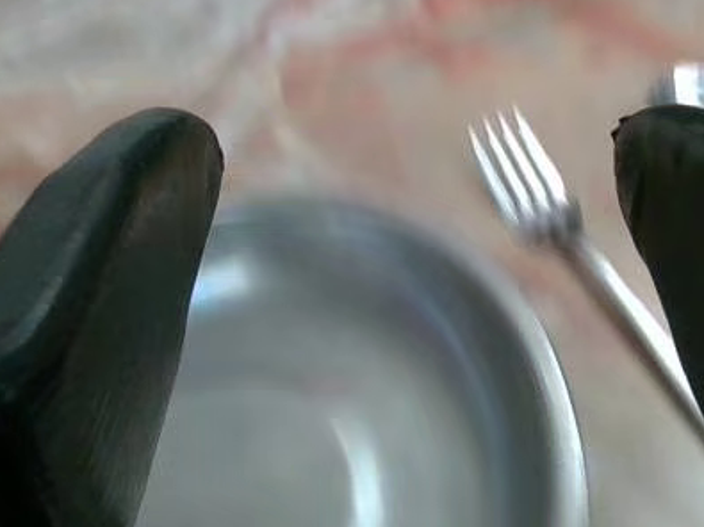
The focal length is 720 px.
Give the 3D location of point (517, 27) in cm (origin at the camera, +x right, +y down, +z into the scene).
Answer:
(7.3, -10.4, 30.7)

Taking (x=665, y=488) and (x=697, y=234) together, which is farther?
(x=665, y=488)

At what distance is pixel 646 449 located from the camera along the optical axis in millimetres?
146

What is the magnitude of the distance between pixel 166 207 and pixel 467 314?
0.112 metres

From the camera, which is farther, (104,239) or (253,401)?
(253,401)

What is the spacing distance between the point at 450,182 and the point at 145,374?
0.173m

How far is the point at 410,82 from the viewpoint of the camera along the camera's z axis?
295 mm

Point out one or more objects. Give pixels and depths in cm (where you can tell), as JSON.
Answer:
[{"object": "spoon", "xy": [701, 93]}, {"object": "plate", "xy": [371, 396], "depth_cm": 17.7}, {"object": "fork", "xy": [548, 209], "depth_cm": 21.2}]

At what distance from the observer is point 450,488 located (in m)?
0.154

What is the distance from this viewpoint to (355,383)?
0.595 feet

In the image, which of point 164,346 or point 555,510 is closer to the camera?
point 164,346

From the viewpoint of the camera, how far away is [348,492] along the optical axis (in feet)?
0.531

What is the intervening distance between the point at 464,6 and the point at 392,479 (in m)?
0.248

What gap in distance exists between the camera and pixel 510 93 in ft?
0.880

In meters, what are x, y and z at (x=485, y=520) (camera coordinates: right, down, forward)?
(0.027, 0.051, 0.146)

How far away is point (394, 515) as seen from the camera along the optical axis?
15.5 centimetres

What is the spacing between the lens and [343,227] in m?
0.192

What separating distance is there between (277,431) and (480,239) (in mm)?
79
